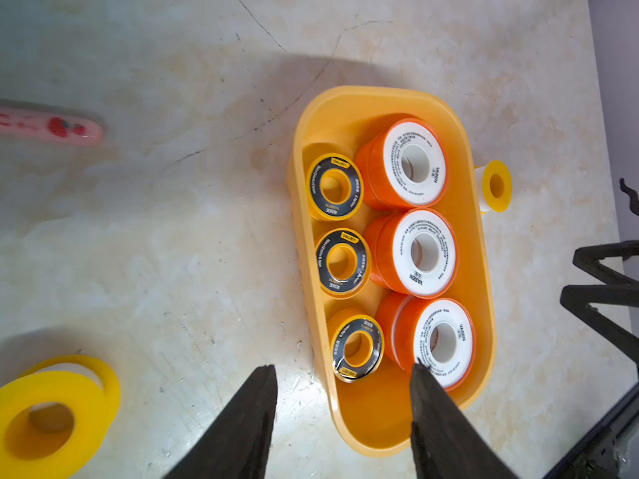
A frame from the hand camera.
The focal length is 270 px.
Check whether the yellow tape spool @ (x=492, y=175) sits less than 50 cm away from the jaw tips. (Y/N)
Y
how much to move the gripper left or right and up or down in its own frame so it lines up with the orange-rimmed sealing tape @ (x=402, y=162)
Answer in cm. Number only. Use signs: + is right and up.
(+5.7, +3.1)
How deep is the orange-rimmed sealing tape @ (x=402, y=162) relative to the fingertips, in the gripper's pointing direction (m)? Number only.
0.172
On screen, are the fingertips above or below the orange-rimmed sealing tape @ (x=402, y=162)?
below
